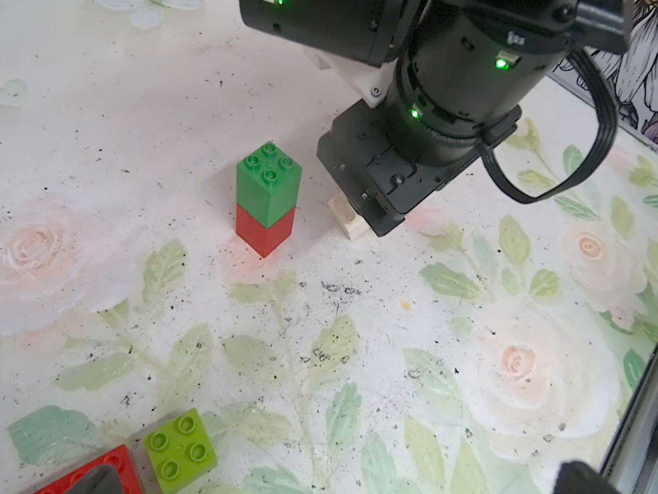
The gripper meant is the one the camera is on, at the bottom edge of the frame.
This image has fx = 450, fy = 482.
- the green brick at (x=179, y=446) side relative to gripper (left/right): left
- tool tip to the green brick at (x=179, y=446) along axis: 11.0 cm
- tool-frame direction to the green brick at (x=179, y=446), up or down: down
